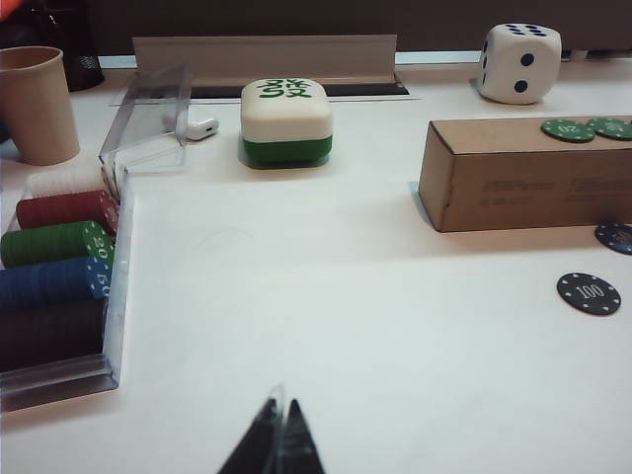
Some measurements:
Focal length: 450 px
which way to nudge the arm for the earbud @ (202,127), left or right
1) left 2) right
1
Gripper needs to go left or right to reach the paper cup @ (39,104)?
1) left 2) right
1
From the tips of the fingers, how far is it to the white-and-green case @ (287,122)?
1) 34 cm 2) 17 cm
1
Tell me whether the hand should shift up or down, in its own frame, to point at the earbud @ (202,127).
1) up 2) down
2
